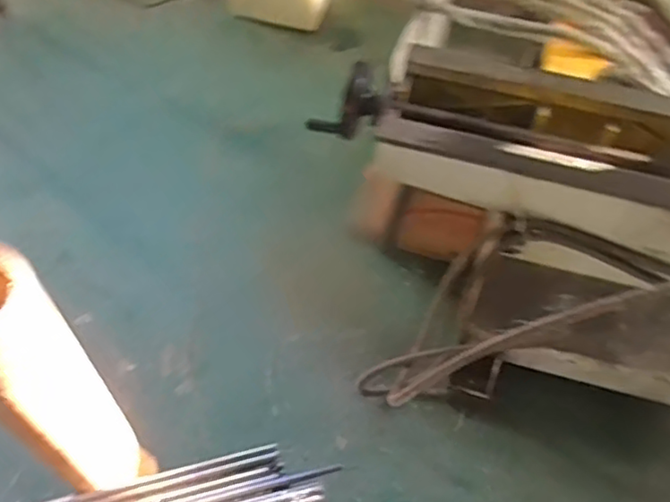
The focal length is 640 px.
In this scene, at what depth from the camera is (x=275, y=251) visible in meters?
1.63

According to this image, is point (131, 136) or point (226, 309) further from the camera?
point (131, 136)

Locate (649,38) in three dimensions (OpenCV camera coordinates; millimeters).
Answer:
(722, -483, 1541)

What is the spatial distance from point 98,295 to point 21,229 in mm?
412

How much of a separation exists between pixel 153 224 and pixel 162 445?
0.61 m

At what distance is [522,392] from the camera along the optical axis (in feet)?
4.81

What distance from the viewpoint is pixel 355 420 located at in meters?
1.46

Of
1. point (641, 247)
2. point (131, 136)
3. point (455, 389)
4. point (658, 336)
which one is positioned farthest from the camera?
point (131, 136)

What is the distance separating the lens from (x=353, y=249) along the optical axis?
1.65 m

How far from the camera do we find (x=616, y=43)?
58.74 inches

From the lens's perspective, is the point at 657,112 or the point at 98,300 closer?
the point at 657,112

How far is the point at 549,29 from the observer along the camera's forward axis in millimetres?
1432

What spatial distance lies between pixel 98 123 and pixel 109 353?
81.1 cm

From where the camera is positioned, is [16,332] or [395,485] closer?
[16,332]

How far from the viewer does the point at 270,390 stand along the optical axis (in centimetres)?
149.2

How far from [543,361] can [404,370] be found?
34.9cm

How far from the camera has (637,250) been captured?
1220 mm

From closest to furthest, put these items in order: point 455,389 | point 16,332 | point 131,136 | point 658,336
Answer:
point 16,332 → point 658,336 → point 455,389 → point 131,136

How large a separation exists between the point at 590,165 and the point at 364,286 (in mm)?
658

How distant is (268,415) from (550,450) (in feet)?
2.12

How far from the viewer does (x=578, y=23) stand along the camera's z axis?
1500mm

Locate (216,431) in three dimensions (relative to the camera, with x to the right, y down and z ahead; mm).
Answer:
(-275, 419, 1439)

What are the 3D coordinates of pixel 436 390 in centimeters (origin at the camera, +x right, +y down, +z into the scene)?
(25.0, 34.8, 155.9)
